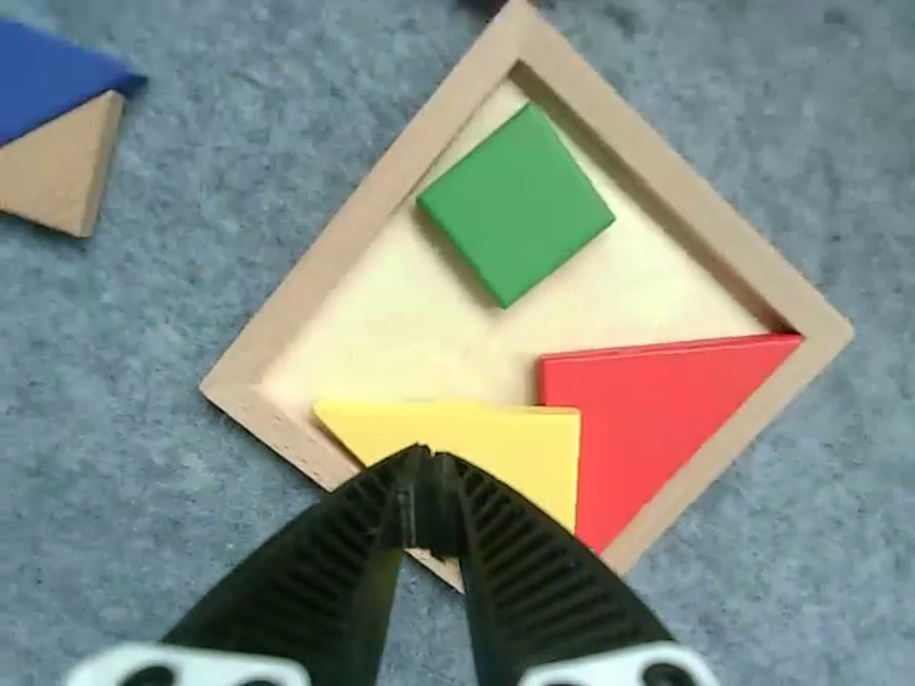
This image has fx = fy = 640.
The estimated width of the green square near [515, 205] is 3.5 cm.
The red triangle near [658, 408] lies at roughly 16.8 cm from the camera.
